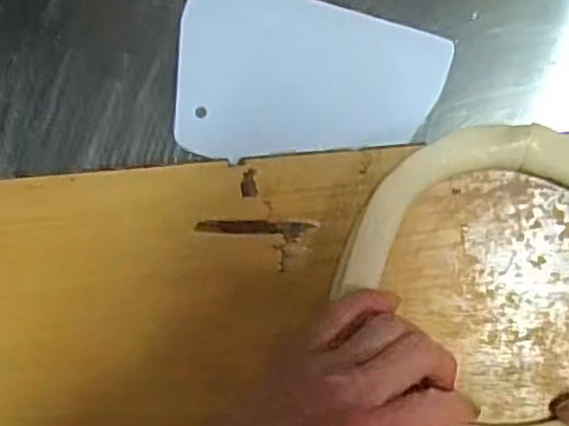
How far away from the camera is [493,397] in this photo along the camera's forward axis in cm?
36.1

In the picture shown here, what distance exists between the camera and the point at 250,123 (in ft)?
1.32

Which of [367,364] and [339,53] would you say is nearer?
[367,364]

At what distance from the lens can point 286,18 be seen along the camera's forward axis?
40.4 cm

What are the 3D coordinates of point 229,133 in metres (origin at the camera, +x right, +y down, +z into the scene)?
(-0.030, -0.045, 0.405)

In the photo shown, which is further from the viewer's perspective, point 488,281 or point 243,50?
point 243,50

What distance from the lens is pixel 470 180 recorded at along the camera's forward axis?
0.37 m

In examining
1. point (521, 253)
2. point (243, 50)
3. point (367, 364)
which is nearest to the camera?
point (367, 364)

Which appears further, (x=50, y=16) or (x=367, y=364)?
(x=50, y=16)

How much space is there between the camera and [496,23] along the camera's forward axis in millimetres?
382

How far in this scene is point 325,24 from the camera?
0.40 metres

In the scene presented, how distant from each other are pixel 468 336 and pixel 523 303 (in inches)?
1.32

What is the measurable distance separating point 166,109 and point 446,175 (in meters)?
0.16

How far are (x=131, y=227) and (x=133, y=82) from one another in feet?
0.27

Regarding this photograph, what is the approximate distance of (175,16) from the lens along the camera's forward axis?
16.28 inches

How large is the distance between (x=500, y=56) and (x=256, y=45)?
136 millimetres

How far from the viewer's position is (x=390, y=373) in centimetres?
32.1

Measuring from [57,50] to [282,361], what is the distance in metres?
0.22

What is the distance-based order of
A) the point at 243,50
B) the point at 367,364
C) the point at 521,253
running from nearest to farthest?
the point at 367,364
the point at 521,253
the point at 243,50

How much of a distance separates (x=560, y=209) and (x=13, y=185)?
0.30 metres

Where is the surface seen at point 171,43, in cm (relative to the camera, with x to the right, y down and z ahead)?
(-6.3, -9.7, 41.3)

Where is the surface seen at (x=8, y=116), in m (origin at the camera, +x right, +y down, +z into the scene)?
(-0.157, -0.056, 0.428)

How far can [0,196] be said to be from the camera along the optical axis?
41.9cm
